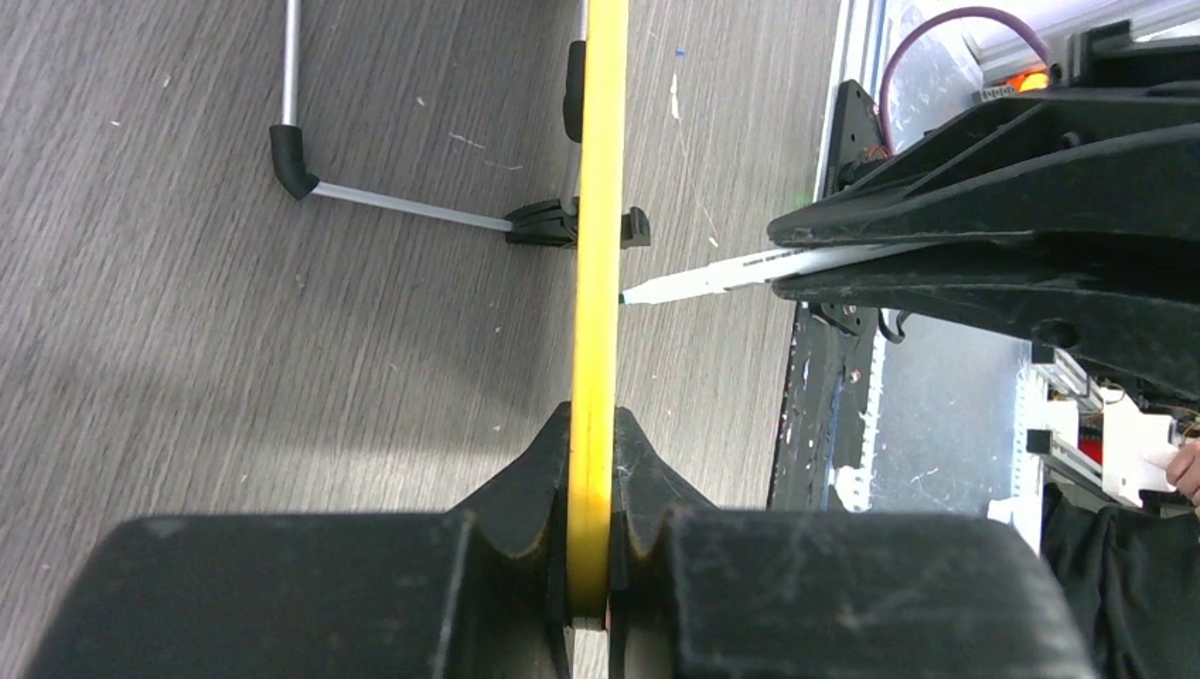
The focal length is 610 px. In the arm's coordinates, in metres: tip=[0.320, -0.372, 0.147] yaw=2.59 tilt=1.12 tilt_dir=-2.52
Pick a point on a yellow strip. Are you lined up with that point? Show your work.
Yellow strip: pixel (602, 169)
Where the gripper would land if lowered straight down: (399, 413)
Gap right in the picture ≈ -0.038 m (measured in the arm's xy plane; from this camera angle, the point appears right of the landing spot)
Gap up in the picture ≈ 0.037 m
Picture right, in the arm's axes = (cos(yaw), sin(yaw)) = (cos(2.59), sin(2.59)) = (-0.852, 0.524)
Picture up, in the arm's axes = (-sin(yaw), cos(yaw)) = (-0.524, -0.852)
Move = gap right × picture right + gap up × picture up = -0.038 × (-0.852, 0.524) + 0.037 × (-0.524, -0.852) = (0.013, -0.051) m
New position = tip + move = (0.320, -0.372) + (0.013, -0.051) = (0.333, -0.423) m
Length of the move = √(0.013² + (-0.051)²) = 0.053 m
Lined up (within 0.02 m)? 0.053 ≥ 0.02, so no
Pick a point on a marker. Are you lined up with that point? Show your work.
Marker: pixel (752, 269)
Where the gripper would land if lowered straight down: (399, 413)
Gap right in the picture ≈ 0.062 m
Gap up in the picture ≈ 0.045 m
Picture right, in the arm's axes = (cos(yaw), sin(yaw)) = (cos(2.59), sin(2.59)) = (-0.852, 0.524)
Picture up, in the arm's axes = (-sin(yaw), cos(yaw)) = (-0.524, -0.852)
Move = gap right × picture right + gap up × picture up = 0.062 × (-0.852, 0.524) + 0.045 × (-0.524, -0.852) = (-0.076, -0.006) m
New position = tip + move = (0.320, -0.372) + (-0.076, -0.006) = (0.244, -0.378) m
Length of the move = √((-0.076)² + (-0.006)²) = 0.076 m
Lined up (within 0.02 m)? 0.076 ≥ 0.02, so no
